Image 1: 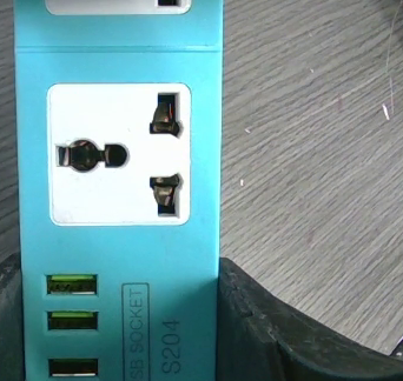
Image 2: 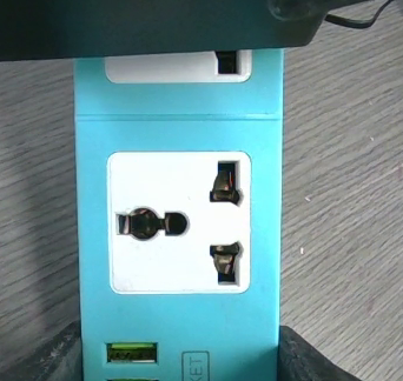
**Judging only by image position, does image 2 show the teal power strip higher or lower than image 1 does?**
lower

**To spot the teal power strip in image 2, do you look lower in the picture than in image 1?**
yes

